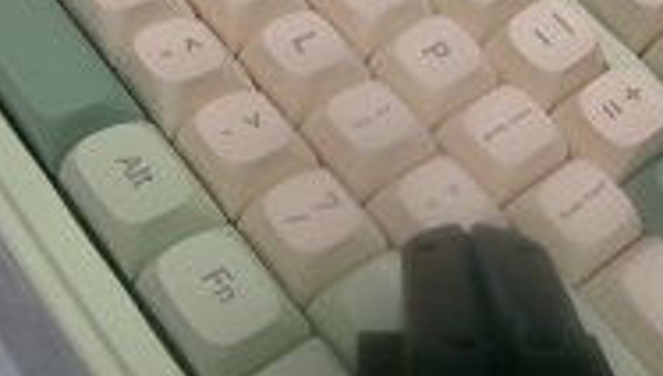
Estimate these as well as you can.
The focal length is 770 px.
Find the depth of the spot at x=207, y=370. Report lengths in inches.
4.4 in, roughly.
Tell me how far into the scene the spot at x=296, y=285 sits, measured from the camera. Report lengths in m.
0.117 m.
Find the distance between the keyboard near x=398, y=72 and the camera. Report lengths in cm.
Close to 13.9 cm.
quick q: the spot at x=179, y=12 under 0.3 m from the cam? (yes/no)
yes
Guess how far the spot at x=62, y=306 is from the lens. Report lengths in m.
0.120 m.
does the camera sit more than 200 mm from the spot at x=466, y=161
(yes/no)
no
